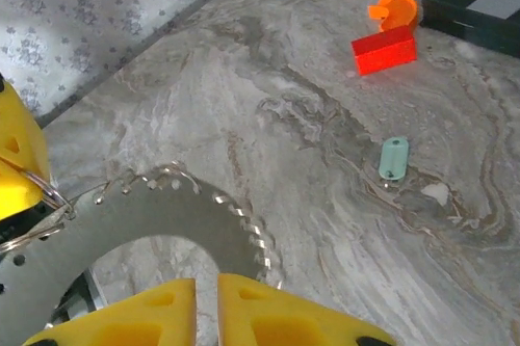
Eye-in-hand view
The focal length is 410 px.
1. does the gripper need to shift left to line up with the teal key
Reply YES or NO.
NO
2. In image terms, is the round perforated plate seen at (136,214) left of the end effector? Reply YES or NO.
YES
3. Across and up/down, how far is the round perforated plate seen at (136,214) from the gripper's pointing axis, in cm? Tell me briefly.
The gripper should go 2.6 cm left and 2.1 cm down.
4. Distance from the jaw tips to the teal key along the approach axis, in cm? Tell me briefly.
Around 25.1 cm to go.
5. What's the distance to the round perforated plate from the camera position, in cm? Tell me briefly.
Looks like 15.8 cm.
